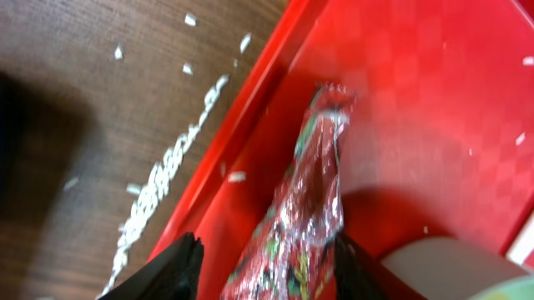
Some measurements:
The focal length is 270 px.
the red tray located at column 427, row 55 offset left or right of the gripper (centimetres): 7 right
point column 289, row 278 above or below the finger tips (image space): below
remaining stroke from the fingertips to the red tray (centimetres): 6
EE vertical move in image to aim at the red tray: up
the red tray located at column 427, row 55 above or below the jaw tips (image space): above
